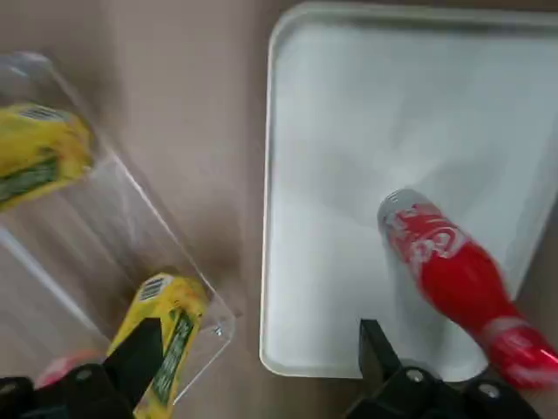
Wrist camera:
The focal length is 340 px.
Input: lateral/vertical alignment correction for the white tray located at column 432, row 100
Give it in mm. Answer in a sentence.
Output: That's 137 mm to the right and 130 mm up.
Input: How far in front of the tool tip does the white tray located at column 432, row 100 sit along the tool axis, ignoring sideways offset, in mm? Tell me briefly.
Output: Looks like 153 mm.
